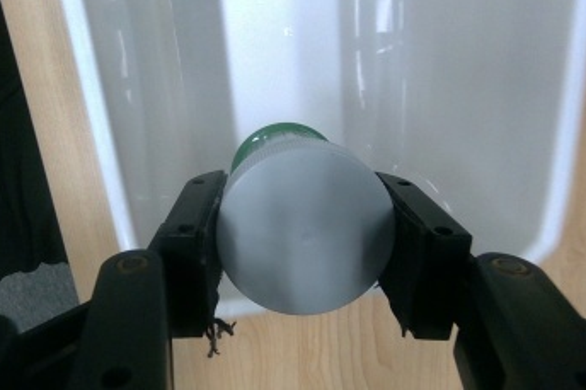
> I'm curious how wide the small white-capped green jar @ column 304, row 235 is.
4.1 cm
